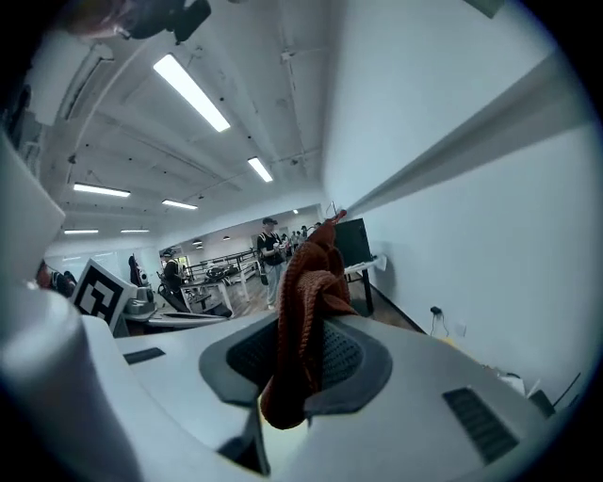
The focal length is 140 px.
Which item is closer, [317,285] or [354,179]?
[317,285]

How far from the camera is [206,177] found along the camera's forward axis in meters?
3.658

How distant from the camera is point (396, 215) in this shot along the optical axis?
1242mm

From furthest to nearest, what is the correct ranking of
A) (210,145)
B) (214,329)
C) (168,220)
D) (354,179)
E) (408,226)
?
(168,220), (210,145), (354,179), (408,226), (214,329)

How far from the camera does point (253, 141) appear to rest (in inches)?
108.87

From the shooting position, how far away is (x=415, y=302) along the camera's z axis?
1.091 m

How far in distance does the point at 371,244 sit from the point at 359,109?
5.744ft

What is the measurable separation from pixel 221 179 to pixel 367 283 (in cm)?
472.6

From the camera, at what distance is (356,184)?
5.590 ft

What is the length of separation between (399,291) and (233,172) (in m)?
4.730

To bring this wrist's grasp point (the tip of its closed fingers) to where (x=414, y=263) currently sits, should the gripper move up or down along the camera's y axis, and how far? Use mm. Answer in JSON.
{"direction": "down", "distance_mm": 186}

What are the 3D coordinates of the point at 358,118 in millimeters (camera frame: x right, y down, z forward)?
(578, -1160, 1090)

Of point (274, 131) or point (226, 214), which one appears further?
point (226, 214)

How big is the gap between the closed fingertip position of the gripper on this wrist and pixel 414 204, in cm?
128.8

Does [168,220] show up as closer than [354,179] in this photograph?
No

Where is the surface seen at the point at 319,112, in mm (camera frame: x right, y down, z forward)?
(352, -2127, 1961)

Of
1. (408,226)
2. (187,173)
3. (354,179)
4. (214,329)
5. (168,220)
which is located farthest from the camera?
(168,220)

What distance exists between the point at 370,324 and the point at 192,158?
13.193ft

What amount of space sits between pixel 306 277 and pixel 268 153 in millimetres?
3881

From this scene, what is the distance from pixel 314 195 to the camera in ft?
16.009

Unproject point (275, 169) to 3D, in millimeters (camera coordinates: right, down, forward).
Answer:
(-720, -2040, 4067)

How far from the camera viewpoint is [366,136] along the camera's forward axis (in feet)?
3.620

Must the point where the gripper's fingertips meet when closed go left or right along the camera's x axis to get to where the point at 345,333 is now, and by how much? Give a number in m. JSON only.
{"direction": "right", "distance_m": 0.031}

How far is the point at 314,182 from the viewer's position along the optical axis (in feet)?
15.906

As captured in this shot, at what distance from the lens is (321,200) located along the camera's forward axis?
4.899 meters

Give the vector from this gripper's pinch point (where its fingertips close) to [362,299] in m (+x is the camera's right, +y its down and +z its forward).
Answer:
(1.003, 0.945, 1.929)

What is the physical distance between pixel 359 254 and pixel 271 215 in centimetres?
388.9
